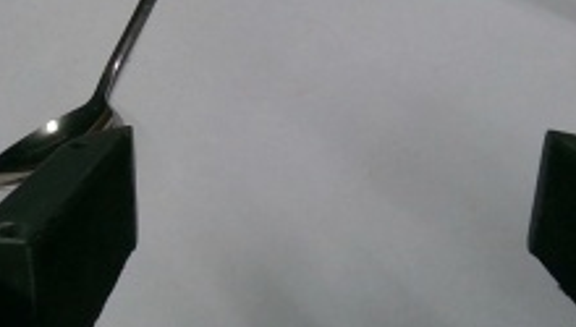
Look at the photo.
From the camera, how far is the point at (166, 194)? Use a full sentence.
The point at (166, 194) is at a depth of 16.9 centimetres.

Along the viewing direction, how far away is the point at (412, 90)? Use a full sentence.
The distance from the camera to the point at (412, 90) is 17.4 centimetres.

Q: distance between the point at (276, 90) and the point at (527, 95)? Use a full sentence.
The vector from the point at (276, 90) to the point at (527, 95) has a length of 7.6 centimetres.

Give me the depth of the point at (276, 90). Use a full sentence.
The distance from the camera to the point at (276, 90) is 18.5 centimetres.

I'd like the distance from the camera to the point at (174, 202). Use a full sentence.
As far as I can tell, the point at (174, 202) is 16.7 centimetres from the camera.

